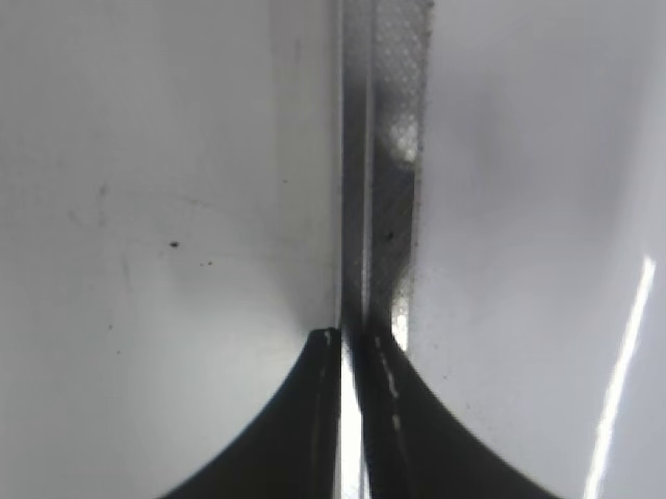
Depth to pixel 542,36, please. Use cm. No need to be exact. 11 cm
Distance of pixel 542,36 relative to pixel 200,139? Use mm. 75 mm
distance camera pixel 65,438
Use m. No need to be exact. 0.13 m
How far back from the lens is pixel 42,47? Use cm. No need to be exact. 10 cm
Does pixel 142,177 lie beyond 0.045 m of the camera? Yes
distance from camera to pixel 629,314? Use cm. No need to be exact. 13 cm
